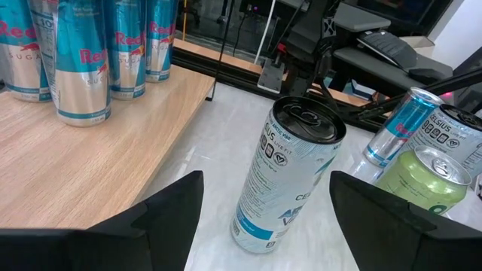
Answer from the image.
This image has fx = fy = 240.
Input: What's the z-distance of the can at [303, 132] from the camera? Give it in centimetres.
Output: Maybe 15.7 cm.
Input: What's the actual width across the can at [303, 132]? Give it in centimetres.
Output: It measures about 5.0 cm.
